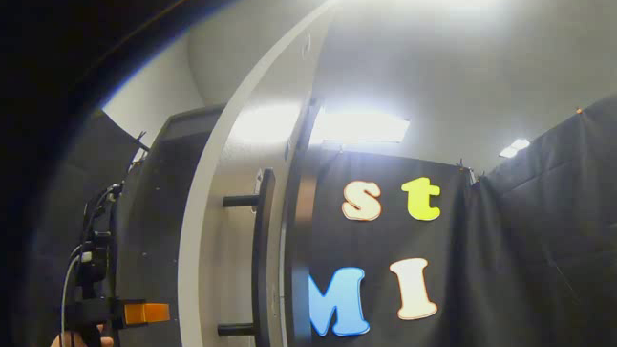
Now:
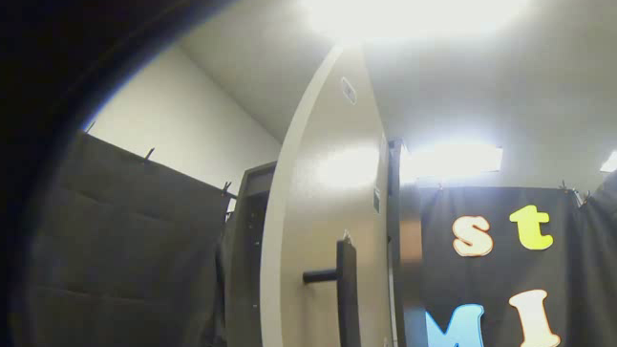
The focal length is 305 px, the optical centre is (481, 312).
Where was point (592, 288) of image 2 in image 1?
[471, 262]
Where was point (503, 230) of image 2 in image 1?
[393, 199]
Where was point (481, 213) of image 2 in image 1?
[375, 180]
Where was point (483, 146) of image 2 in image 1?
[391, 118]
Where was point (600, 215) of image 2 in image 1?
[490, 194]
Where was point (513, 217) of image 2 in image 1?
[405, 187]
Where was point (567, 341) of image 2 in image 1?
[444, 310]
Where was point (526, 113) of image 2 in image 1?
[445, 90]
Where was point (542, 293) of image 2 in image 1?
[422, 262]
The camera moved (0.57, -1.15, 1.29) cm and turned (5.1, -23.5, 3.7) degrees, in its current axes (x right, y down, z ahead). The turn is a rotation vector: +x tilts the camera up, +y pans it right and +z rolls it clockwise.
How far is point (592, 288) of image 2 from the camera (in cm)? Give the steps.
In image 1: (471, 262)
Lens distortion: too large to triangulate
Depth ≈ 43.7 cm
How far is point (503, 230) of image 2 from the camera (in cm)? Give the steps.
In image 1: (393, 199)
Lens distortion: too large to triangulate
Depth ≈ 48.8 cm
